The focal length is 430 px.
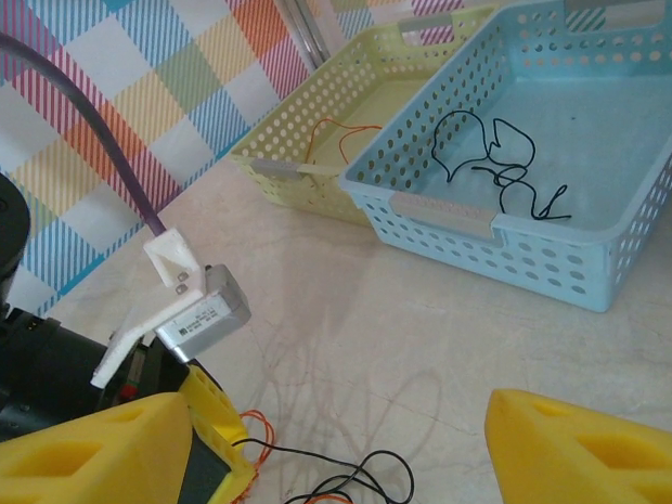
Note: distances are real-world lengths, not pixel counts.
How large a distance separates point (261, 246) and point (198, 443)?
30.6 centimetres

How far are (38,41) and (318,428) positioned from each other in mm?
630

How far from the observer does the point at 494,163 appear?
406mm

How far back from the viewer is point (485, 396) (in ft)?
0.881

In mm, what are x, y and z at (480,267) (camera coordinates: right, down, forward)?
(107, 11, 318)

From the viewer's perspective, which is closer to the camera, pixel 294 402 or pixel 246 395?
pixel 294 402

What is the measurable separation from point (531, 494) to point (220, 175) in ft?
2.174

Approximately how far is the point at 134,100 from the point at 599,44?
0.632m

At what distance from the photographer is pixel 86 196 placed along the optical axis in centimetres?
66.3

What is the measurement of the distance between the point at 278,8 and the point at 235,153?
0.433m

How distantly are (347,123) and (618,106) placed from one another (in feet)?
1.066

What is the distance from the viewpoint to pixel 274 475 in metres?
0.291

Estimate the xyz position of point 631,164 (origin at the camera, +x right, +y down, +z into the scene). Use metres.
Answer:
(0.235, -0.070, 0.339)

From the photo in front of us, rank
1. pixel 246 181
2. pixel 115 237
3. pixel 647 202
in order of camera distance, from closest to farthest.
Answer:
pixel 647 202 → pixel 246 181 → pixel 115 237

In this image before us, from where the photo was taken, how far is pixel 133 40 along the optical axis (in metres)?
0.644

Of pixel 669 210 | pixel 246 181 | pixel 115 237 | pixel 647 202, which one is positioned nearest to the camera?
pixel 647 202

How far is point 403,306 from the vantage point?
345 millimetres

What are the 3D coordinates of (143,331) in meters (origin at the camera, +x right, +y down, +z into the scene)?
(-0.088, 0.036, 0.194)

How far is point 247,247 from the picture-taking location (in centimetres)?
50.0

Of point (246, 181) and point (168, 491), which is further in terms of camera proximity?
point (246, 181)

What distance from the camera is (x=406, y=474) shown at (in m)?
0.257

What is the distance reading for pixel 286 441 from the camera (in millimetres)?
306

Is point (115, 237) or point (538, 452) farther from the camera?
point (115, 237)
